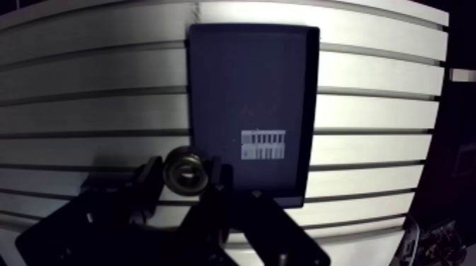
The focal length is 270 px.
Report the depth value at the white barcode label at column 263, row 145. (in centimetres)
Estimated at 31.1 cm.

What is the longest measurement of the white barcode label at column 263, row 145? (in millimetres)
Estimated 50 mm.

